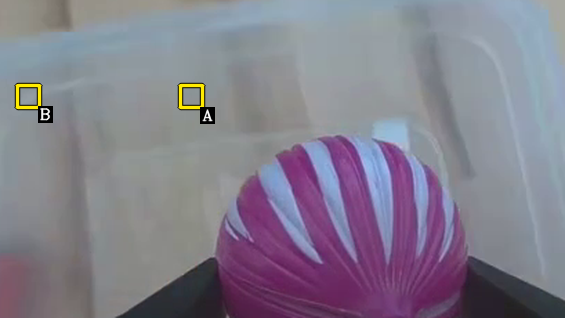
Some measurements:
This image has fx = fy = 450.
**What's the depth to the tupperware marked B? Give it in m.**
about 0.192 m

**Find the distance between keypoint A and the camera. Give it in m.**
about 0.178 m

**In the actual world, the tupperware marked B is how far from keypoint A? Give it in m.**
about 0.072 m

